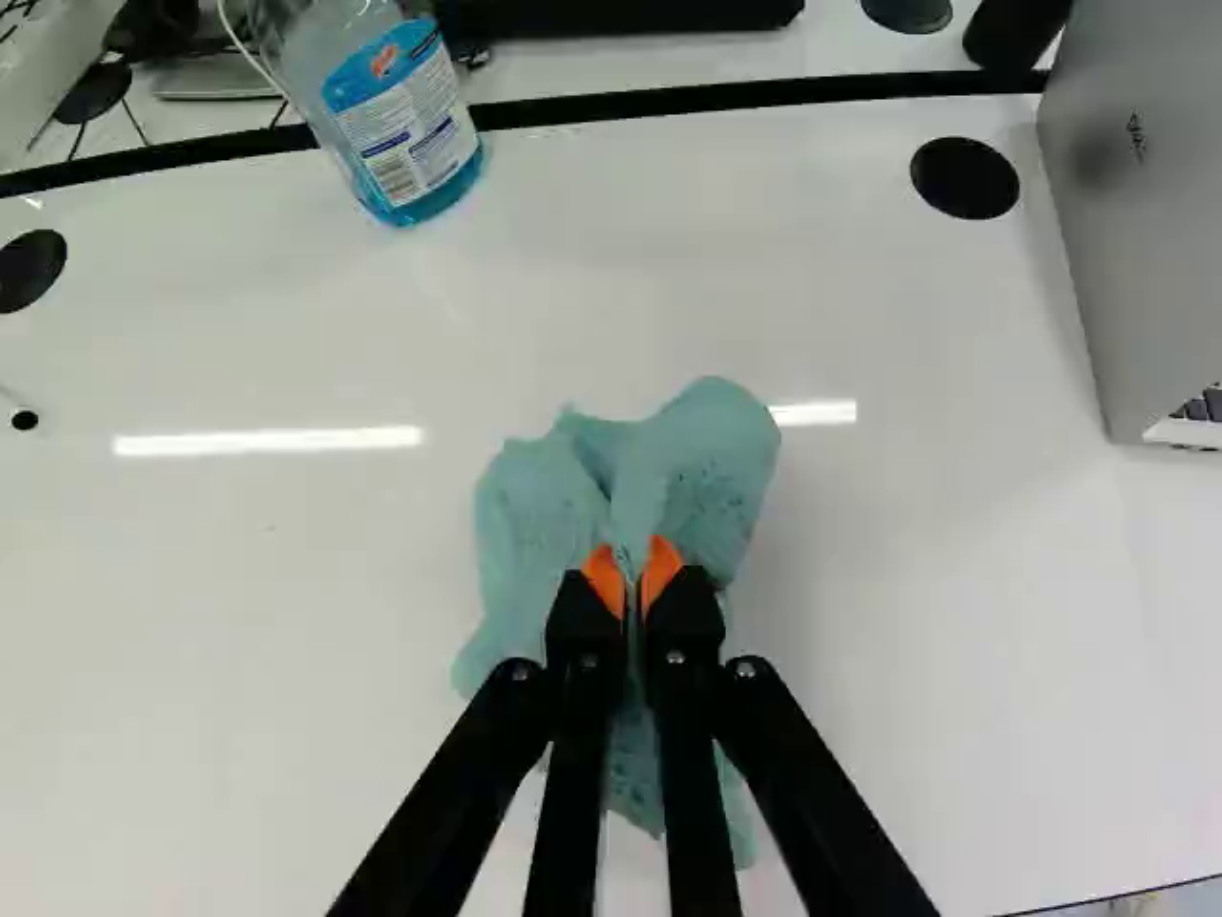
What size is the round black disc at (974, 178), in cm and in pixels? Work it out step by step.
Real size ~ 9.1 cm
Opposite edges: (911, 178), (1018, 178)
Size in the image = 1018 - 911 = 107 px
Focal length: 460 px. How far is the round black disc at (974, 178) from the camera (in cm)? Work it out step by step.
Distance from the camera = focal length * real size / size in the image = 460 * 9.1 / 107 = 39.1 cm
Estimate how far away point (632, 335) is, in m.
0.345
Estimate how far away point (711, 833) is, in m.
0.086
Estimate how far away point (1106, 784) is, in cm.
25.4
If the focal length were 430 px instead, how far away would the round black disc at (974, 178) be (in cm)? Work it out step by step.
Distance from the camera = focal length * real size / size in the image = 430 * 9.1 / 107 = 36.6 cm
